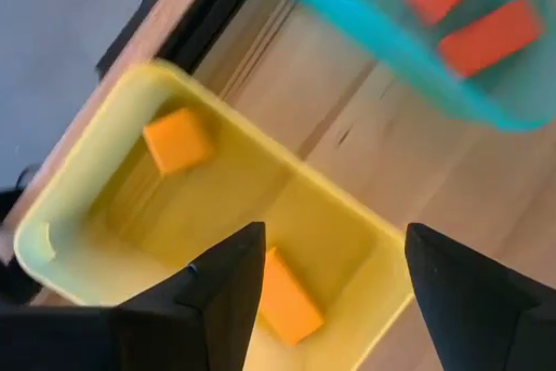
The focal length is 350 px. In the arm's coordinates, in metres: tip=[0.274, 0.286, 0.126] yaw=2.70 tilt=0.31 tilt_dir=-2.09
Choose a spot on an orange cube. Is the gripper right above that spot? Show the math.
Orange cube: at (175, 137)
Where the gripper would land: (320, 199)
Offset right in the picture: about -0.088 m
Offset up in the picture: about 0.040 m
Picture right, in the arm's axes = (cos(yaw), sin(yaw)) = (cos(2.70), sin(2.70)) = (-0.904, 0.427)
Picture up, in the arm's axes = (-sin(yaw), cos(yaw)) = (-0.427, -0.904)
Move = offset right * picture right + offset up * picture up = -0.088 * (-0.904, 0.427) + 0.040 * (-0.427, -0.904) = (0.062, -0.074) m
Goal = tip + move = (0.274, 0.286) + (0.062, -0.074) = (0.336, 0.212) m
Distance to move = sqrt(0.062^2 + (-0.074)^2) = 0.097 m
Lined up (within 0.02 m)? 0.097 >= 0.02, so no
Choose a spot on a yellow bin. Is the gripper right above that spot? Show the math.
Yellow bin: at (118, 224)
Where the gripper would land: (320, 199)
Offset right in the picture: about -0.139 m
Offset up in the picture: about -0.016 m
Picture right, in the arm's axes = (cos(yaw), sin(yaw)) = (cos(2.70), sin(2.70)) = (-0.904, 0.427)
Picture up, in the arm's axes = (-sin(yaw), cos(yaw)) = (-0.427, -0.904)
Move = offset right * picture right + offset up * picture up = -0.139 * (-0.904, 0.427) + (-0.016) * (-0.427, -0.904) = (0.132, -0.045) m
Goal = tip + move = (0.274, 0.286) + (0.132, -0.045) = (0.406, 0.241) m
Distance to move = sqrt(0.132^2 + (-0.045)^2) = 0.139 m
Lined up (within 0.02 m)? 0.139 >= 0.02, so no
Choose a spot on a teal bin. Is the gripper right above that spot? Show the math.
Teal bin: at (513, 98)
Where the gripper would land: (320, 199)
Offset right in the picture: about 0.129 m
Offset up in the picture: about 0.067 m
Picture right, in the arm's axes = (cos(yaw), sin(yaw)) = (cos(2.70), sin(2.70)) = (-0.904, 0.427)
Picture up, in the arm's axes = (-sin(yaw), cos(yaw)) = (-0.427, -0.904)
Move = offset right * picture right + offset up * picture up = 0.129 * (-0.904, 0.427) + 0.067 * (-0.427, -0.904) = (-0.145, -0.005) m
Goal = tip + move = (0.274, 0.286) + (-0.145, -0.005) = (0.129, 0.281) m
Distance to move = sqrt((-0.145)^2 + (-0.005)^2) = 0.145 m
Lined up (within 0.02 m)? 0.145 >= 0.02, so no
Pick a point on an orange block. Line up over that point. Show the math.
Orange block: at (503, 31)
Where the gripper would land: (320, 199)
Offset right in the picture: about 0.117 m
Offset up in the picture: about 0.110 m
Picture right, in the arm's axes = (cos(yaw), sin(yaw)) = (cos(2.70), sin(2.70)) = (-0.904, 0.427)
Picture up, in the arm's axes = (-sin(yaw), cos(yaw)) = (-0.427, -0.904)
Move = offset right * picture right + offset up * picture up = 0.117 * (-0.904, 0.427) + 0.110 * (-0.427, -0.904) = (-0.153, -0.049) m
Goal = tip + move = (0.274, 0.286) + (-0.153, -0.049) = (0.121, 0.237) m
Distance to move = sqrt((-0.153)^2 + (-0.049)^2) = 0.161 m
Lined up before moving (within 0.02 m)? 0.161 >= 0.02, so no
